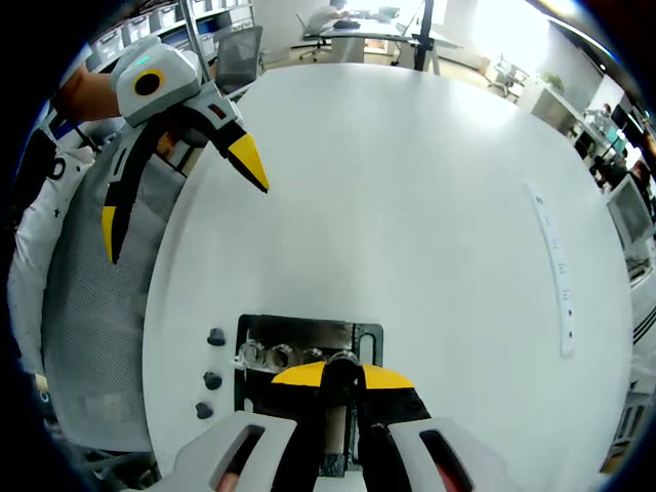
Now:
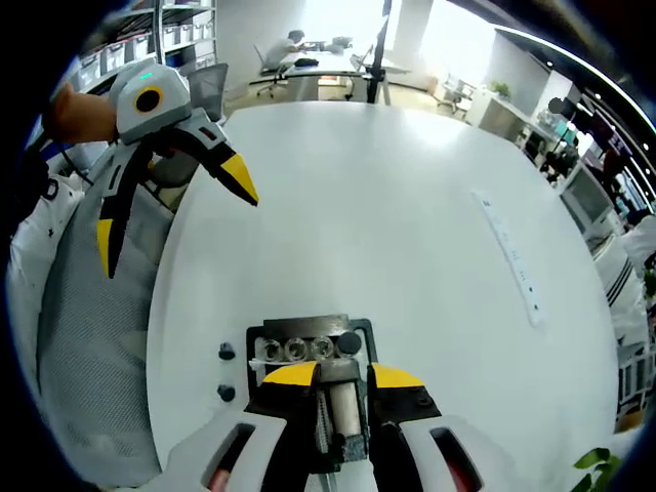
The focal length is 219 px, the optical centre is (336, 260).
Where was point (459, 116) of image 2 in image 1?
[511, 100]
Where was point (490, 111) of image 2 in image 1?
[542, 101]
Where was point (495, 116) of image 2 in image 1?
[548, 107]
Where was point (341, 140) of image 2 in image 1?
[381, 105]
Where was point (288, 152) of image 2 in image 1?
[318, 113]
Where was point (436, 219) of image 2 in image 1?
[482, 210]
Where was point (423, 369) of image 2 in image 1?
[434, 393]
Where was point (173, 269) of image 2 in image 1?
[177, 239]
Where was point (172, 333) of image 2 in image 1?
[169, 309]
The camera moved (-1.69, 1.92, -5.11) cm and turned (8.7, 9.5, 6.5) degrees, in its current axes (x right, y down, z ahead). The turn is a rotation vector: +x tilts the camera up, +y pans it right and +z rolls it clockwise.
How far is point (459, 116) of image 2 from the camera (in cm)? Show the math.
Match in image 1: (511, 100)
Lens distortion: too large to triangulate
Estimated depth: about 271.5 cm
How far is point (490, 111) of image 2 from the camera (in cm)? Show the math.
Match in image 1: (542, 101)
Lens distortion: too large to triangulate
Estimated depth: about 202.5 cm
